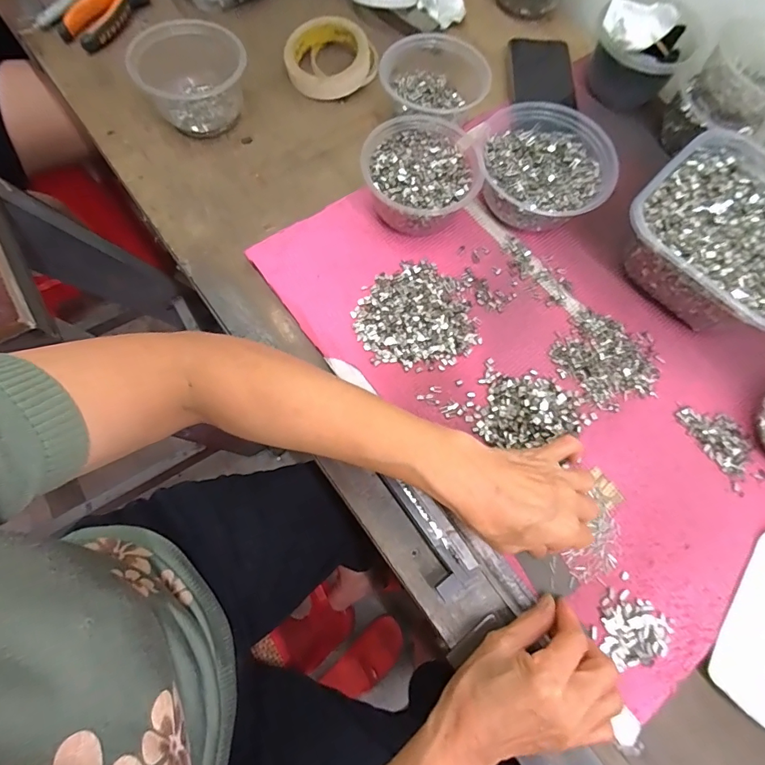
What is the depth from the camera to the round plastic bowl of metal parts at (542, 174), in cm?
44.9
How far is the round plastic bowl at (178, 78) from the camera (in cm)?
47.1
